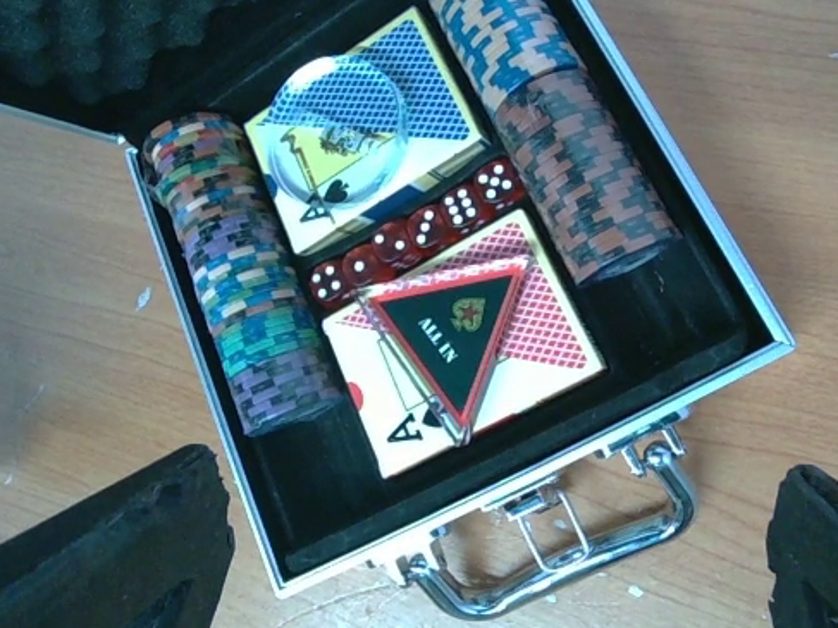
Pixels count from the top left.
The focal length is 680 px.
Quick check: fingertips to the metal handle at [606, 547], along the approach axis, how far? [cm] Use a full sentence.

The approach-axis offset between the TCP and the metal handle at [606, 547] is 9.1 cm.

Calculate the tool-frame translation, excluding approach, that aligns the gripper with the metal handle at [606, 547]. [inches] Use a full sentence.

The alignment correction needed for the metal handle at [606, 547] in the gripper's own frame is 1.4 in to the right and 5.0 in down.

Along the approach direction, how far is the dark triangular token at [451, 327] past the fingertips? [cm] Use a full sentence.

Counting only the direction the gripper points, the dark triangular token at [451, 327] is ahead of the jaw tips by 13.1 cm.

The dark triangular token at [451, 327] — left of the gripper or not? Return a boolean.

True

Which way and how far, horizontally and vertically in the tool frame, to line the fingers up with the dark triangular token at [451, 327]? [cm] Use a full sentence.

The sideways and vertical offset from the gripper's axis to the dark triangular token at [451, 327] is 1.9 cm to the left and 6.1 cm down.

